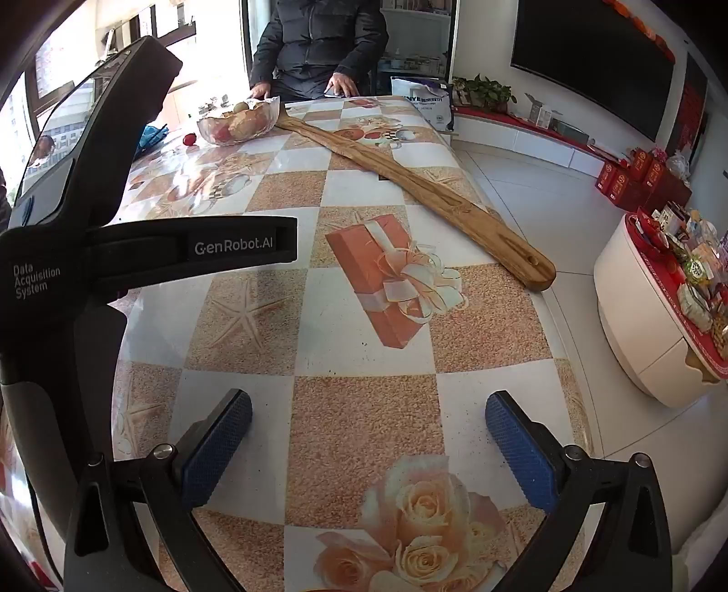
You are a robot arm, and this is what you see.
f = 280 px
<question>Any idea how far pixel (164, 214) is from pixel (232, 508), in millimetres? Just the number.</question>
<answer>252</answer>
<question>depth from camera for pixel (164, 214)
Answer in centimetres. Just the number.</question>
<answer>20.5</answer>
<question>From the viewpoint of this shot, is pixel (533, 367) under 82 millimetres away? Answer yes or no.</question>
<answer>no</answer>
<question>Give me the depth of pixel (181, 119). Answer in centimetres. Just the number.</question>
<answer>115.2</answer>
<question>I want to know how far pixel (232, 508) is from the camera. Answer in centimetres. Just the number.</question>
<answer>8.3</answer>
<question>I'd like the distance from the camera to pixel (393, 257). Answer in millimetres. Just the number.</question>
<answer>164</answer>
